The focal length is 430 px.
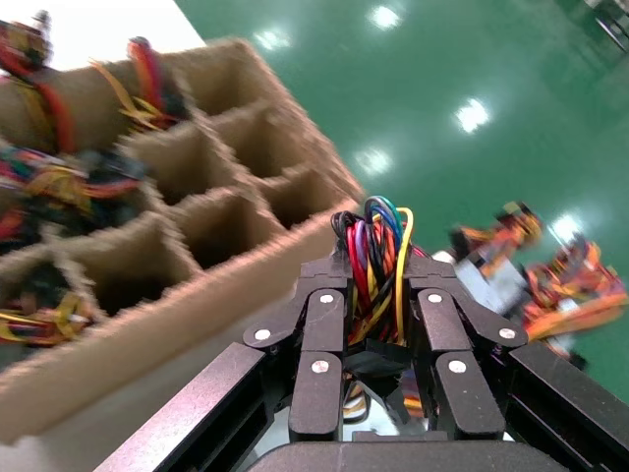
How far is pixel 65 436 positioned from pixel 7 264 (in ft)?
0.858

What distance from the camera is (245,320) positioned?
63.7cm

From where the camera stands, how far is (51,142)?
47.3cm

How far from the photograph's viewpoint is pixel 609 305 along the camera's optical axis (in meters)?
0.380

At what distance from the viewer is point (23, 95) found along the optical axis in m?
0.425

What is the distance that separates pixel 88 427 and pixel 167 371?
105mm

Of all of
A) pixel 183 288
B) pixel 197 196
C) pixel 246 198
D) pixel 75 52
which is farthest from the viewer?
pixel 75 52

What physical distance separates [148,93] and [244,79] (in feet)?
0.425

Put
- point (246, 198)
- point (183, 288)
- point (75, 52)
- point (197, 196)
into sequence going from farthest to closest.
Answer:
point (75, 52) > point (197, 196) > point (246, 198) > point (183, 288)

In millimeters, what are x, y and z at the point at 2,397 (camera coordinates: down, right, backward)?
(124, -238, -340)

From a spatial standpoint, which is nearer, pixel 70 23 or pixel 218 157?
pixel 218 157

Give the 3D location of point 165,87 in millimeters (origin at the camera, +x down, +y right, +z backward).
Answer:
(-168, -167, -494)

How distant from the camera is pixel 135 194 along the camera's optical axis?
455 mm

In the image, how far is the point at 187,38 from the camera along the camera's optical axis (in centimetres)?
85.8

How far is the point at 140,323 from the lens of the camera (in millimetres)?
368

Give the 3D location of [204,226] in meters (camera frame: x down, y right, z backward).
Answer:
(-0.010, -0.121, -0.485)

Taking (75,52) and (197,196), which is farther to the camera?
(75,52)

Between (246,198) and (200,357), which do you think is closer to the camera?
(246,198)

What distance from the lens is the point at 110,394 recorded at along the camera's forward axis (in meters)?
0.539

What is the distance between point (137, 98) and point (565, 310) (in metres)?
0.493

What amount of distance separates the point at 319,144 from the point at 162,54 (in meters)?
0.197

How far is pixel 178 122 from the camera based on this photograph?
0.497 meters

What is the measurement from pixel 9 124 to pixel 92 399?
311 millimetres
